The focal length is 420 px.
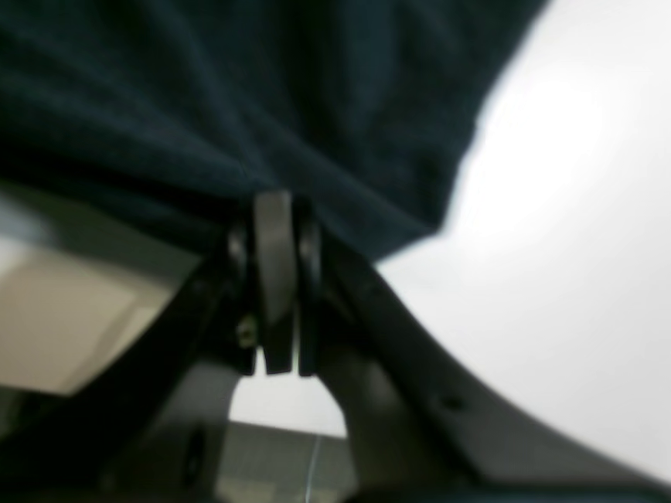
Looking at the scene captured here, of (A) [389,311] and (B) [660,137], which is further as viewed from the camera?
(B) [660,137]

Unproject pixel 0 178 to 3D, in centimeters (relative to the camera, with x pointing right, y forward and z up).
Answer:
(-10.9, 12.7, 2.4)

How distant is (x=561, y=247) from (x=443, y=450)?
0.547 ft

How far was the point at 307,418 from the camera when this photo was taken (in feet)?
0.561

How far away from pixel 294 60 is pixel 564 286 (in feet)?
0.490

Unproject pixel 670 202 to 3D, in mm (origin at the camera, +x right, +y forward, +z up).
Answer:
(151, 209, 22)

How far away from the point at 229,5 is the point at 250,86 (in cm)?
2.6

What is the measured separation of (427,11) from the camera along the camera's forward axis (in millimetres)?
152

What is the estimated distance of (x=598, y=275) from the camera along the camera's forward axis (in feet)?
0.663

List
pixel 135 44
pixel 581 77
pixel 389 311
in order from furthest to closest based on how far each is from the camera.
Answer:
pixel 581 77
pixel 135 44
pixel 389 311

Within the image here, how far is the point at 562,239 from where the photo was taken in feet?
0.638

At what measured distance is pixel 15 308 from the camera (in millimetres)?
133

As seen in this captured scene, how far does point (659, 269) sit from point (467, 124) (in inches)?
5.07

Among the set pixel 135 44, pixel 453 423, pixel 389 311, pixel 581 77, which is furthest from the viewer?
pixel 581 77

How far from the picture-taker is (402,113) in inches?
5.90

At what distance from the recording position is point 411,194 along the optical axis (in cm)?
15.1

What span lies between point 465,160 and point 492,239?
35mm

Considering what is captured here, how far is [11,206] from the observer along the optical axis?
5.08 inches

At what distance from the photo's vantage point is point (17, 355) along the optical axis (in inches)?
5.30

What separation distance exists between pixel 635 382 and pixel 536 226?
0.316ft

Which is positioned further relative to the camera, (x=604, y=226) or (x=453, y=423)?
(x=604, y=226)

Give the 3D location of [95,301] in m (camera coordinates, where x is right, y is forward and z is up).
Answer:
(-0.084, 0.140, -0.018)

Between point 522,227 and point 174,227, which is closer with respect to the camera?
point 174,227
